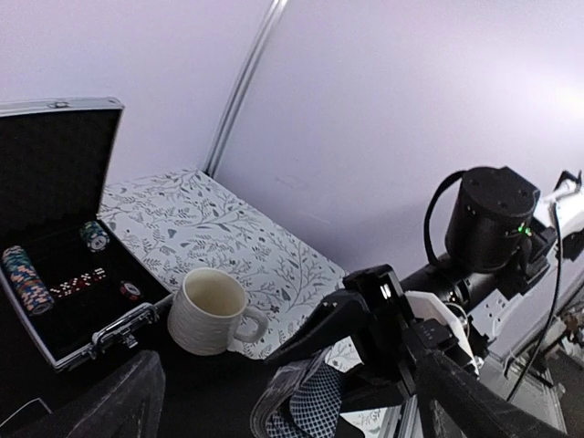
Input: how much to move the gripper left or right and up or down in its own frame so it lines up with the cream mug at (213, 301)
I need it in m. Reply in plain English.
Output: In the tool frame, pointing the fingers straight at the cream mug at (213, 301) calls for a shift of 0.107 meters to the left and 0.202 meters down.
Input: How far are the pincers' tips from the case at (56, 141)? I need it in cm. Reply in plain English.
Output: The case at (56, 141) lies roughly 40.6 centimeters from the fingertips.
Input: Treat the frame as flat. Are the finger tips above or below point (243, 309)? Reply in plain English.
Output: The finger tips appear below point (243, 309) in the frame.
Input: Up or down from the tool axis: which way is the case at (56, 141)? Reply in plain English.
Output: To aim directly at the case at (56, 141), the end effector must shift, in its own frame, up.
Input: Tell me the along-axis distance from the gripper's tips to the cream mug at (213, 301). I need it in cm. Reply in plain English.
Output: Depth-wise, along the approach, the cream mug at (213, 301) lies in front of the fingers by 26.2 centimeters.
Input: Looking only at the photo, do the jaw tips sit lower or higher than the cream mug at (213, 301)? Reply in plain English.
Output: In the photo, the jaw tips appear lower than the cream mug at (213, 301).
